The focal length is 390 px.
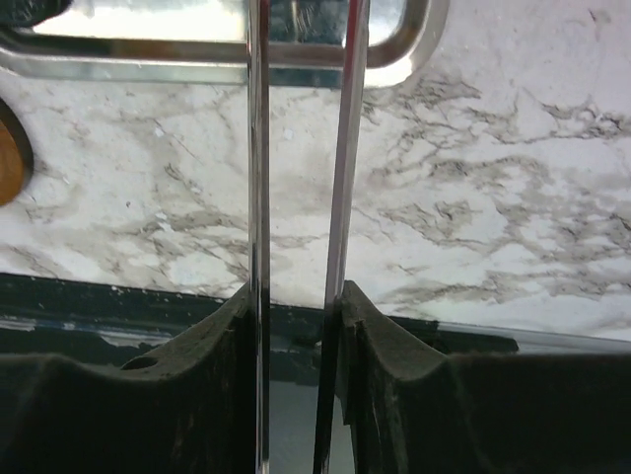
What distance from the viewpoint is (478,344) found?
385 mm

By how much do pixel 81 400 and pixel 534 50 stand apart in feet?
0.851

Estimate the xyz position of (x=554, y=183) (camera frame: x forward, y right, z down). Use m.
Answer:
(0.270, 0.166, -0.039)

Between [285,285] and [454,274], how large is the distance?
5.64 inches

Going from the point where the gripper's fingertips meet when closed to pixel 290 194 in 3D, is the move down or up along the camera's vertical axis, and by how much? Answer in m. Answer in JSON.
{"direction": "up", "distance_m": 0.050}

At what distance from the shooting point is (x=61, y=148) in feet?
0.834

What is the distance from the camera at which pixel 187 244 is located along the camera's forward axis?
12.07 inches

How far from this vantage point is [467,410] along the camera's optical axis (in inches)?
1.24

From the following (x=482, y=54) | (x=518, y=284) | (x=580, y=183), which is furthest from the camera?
(x=518, y=284)

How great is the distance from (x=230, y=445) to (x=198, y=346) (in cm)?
2.2

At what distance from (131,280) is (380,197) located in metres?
0.222

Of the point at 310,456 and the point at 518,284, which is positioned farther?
the point at 310,456

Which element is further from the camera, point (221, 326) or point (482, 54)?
point (482, 54)

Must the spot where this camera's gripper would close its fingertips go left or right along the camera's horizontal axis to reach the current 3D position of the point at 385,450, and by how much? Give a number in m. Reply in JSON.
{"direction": "right", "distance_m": 0.018}

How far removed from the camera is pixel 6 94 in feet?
0.760

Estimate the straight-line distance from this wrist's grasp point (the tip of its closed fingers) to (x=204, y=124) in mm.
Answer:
145

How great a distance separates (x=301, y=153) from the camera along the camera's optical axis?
0.256 m

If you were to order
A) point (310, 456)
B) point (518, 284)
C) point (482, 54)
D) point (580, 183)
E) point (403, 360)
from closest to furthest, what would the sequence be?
point (403, 360), point (482, 54), point (580, 183), point (518, 284), point (310, 456)

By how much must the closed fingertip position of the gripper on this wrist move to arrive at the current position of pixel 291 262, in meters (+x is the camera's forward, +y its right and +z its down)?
(0.169, -0.015, 0.001)

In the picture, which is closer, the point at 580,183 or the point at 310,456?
the point at 580,183

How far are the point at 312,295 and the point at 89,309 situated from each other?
0.209m

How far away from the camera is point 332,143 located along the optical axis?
252 millimetres

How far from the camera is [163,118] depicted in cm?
24.1

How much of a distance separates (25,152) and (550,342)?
473mm

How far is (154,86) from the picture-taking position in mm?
229

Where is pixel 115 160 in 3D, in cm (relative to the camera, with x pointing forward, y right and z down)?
(26.0, -13.6, -5.3)

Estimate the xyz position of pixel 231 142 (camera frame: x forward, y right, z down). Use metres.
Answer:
(0.252, -0.056, -0.062)
